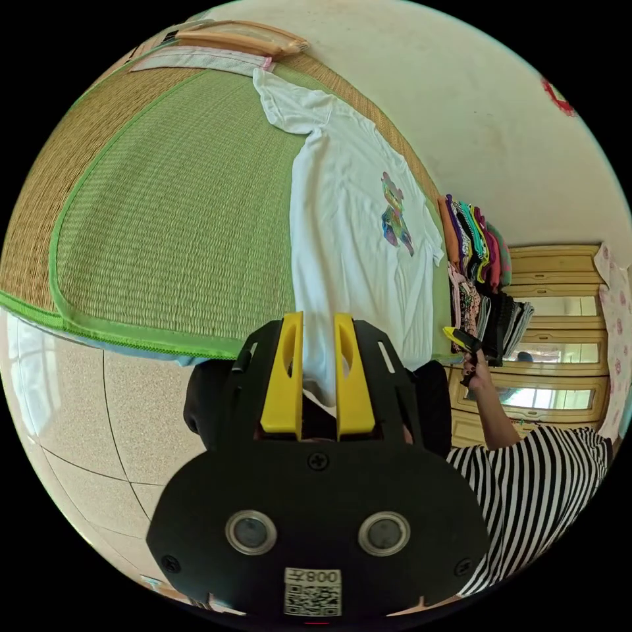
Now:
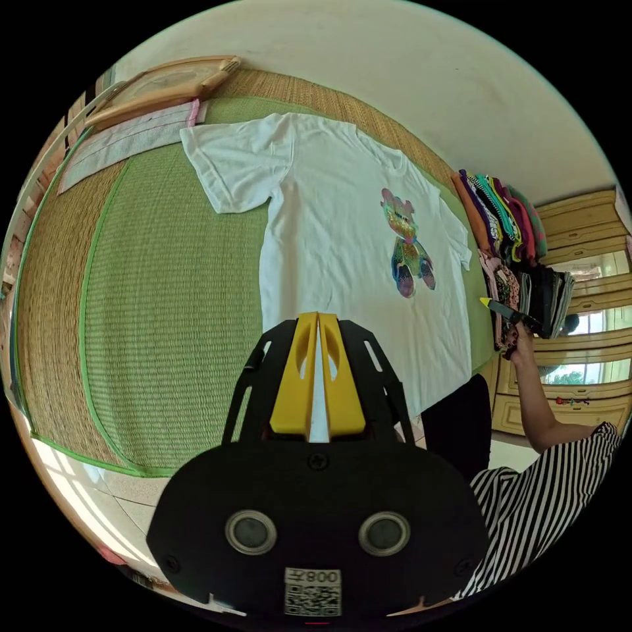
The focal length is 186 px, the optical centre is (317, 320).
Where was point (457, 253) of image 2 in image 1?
[431, 248]
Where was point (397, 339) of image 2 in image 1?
[380, 274]
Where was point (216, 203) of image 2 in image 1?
[273, 118]
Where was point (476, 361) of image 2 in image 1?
[435, 348]
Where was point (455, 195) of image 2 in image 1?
[437, 213]
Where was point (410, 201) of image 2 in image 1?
[402, 191]
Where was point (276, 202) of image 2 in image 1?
[315, 135]
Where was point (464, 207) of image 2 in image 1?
[443, 225]
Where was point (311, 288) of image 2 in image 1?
[324, 195]
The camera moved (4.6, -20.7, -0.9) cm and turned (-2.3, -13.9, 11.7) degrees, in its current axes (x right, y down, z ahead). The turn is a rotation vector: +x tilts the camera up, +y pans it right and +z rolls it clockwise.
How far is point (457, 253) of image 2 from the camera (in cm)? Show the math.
Match in image 1: (431, 248)
Lens distortion: too large to triangulate
Depth ≈ 55.2 cm
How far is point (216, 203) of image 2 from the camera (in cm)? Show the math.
Match in image 1: (273, 118)
Lens distortion: too large to triangulate
Depth ≈ 24.5 cm
